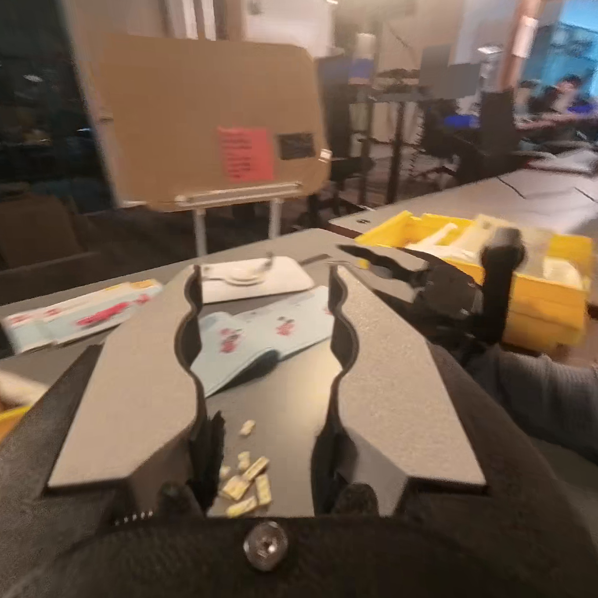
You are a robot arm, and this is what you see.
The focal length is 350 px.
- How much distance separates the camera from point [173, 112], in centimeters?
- approximately 51.4 cm
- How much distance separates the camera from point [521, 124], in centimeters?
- approximately 386.7 cm
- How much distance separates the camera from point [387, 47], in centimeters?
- approximately 421.0 cm
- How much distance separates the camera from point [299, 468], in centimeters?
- approximately 31.8 cm
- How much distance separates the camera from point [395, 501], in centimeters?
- approximately 6.6 cm
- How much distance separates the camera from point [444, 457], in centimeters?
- approximately 6.8 cm
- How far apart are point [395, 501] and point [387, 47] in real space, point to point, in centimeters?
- approximately 515.0 cm
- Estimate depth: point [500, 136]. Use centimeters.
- approximately 217.1 cm
